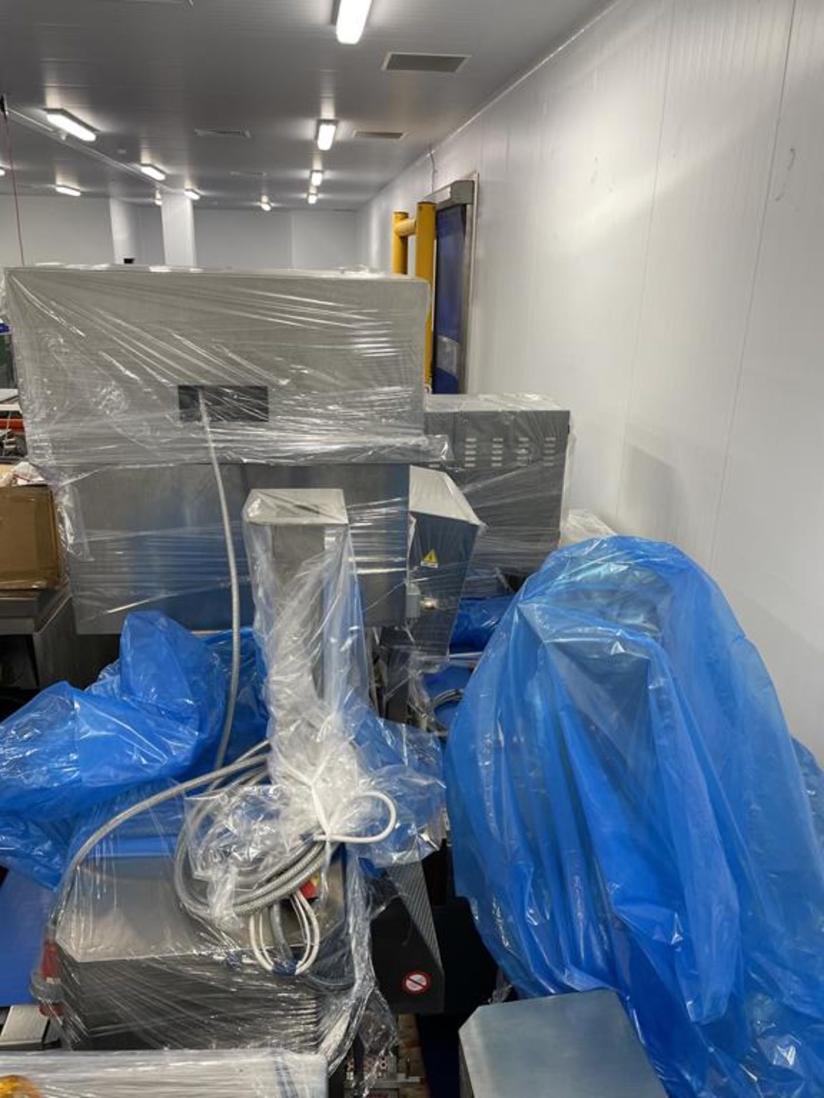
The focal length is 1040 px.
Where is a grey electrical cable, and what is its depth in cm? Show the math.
Position in the image: (234, 587)
Endpoints: (201, 389), (221, 764)
Apparent size = √((221 - 201)² + (764 - 389)²) = 376 px
Real size ≈ 84.6 cm
Depth = focal length · real size / apparent size = 1040 · 84.6 / 376 = 234.0 cm
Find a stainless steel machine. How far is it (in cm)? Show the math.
Position in the image: (224, 403)
Endpoints: (27, 433), (422, 410)
Apparent size = √((422 - 27)² + (433 - 410)²) = 396 px
Real size ≈ 89.9 cm
Depth = focal length · real size / apparent size = 1040 · 89.9 / 396 = 236.1 cm
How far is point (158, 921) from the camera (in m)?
1.942
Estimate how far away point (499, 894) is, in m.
2.166
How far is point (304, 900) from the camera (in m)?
1.921
